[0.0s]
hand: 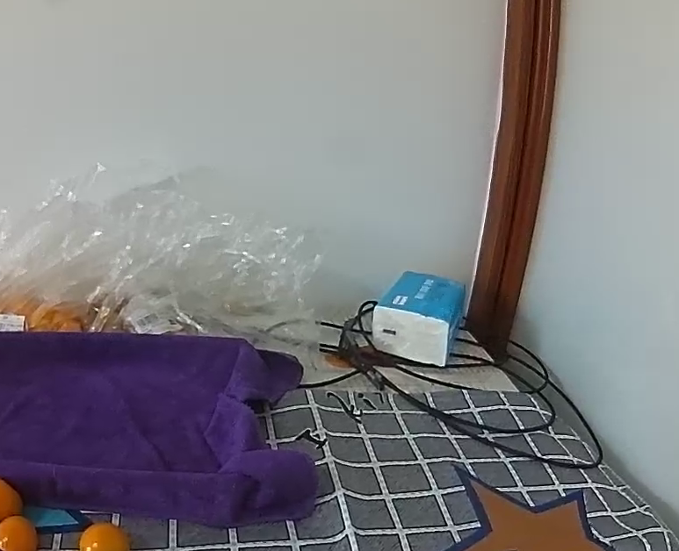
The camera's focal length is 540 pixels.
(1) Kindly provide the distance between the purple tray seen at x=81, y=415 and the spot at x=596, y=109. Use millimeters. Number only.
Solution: 645
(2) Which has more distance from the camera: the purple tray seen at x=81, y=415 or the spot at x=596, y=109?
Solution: spot at x=596, y=109
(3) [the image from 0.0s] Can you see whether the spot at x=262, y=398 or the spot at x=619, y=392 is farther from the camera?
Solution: spot at x=619, y=392
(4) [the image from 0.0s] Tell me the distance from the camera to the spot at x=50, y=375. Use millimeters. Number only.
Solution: 475
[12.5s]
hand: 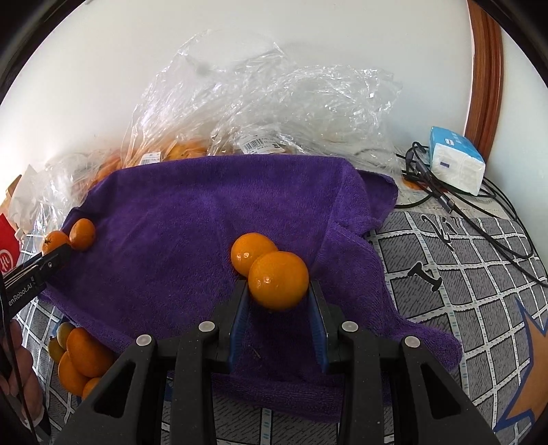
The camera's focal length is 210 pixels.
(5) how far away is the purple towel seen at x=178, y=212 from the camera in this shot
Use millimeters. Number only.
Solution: 204
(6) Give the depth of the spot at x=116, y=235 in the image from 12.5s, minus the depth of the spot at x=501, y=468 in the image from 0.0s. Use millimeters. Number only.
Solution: -257
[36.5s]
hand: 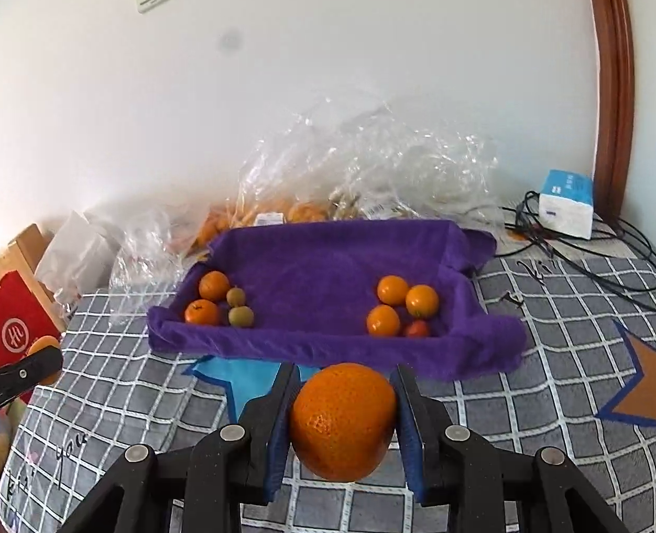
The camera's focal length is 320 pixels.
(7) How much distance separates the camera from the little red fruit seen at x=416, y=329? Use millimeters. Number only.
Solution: 274
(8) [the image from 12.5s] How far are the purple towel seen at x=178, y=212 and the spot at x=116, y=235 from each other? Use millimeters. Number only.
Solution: 83
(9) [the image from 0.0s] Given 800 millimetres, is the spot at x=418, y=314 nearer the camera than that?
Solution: Yes
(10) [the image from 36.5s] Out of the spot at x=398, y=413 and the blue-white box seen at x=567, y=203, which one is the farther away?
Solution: blue-white box seen at x=567, y=203
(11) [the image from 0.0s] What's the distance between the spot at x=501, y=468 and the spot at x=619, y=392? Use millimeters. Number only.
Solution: 198
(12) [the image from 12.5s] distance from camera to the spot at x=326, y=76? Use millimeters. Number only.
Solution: 209
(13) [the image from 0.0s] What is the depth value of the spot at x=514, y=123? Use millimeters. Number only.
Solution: 683
